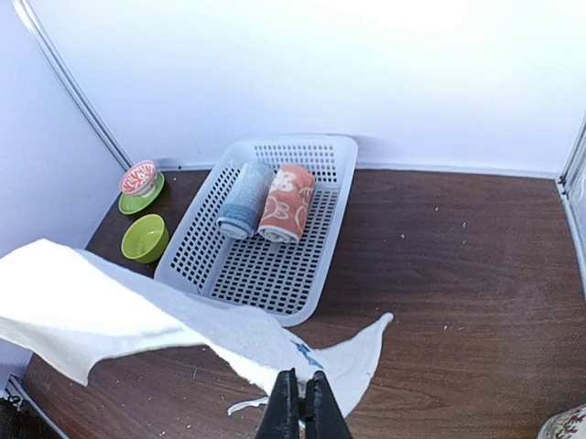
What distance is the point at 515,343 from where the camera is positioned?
1.113ft

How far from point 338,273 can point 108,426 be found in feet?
1.63

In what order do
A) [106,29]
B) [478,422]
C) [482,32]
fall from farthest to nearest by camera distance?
[106,29] → [482,32] → [478,422]

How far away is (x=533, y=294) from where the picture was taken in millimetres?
372

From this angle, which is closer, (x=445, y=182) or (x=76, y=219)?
(x=445, y=182)

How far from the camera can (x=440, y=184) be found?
0.55 m

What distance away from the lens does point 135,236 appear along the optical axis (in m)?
0.62

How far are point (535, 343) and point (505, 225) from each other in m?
0.21

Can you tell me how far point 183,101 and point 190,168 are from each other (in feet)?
0.71

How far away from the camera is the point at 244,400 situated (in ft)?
1.29

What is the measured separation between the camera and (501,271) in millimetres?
413

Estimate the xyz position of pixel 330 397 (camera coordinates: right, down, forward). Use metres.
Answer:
(0.009, 0.048, 0.073)

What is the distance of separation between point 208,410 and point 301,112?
1.811 feet

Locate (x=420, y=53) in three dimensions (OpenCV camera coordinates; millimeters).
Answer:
(198, -265, 426)

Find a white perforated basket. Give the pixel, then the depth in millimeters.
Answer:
(256,270), 525 millimeters

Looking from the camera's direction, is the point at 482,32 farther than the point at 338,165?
No

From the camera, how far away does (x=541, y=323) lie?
0.34 metres

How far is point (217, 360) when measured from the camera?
44.1cm
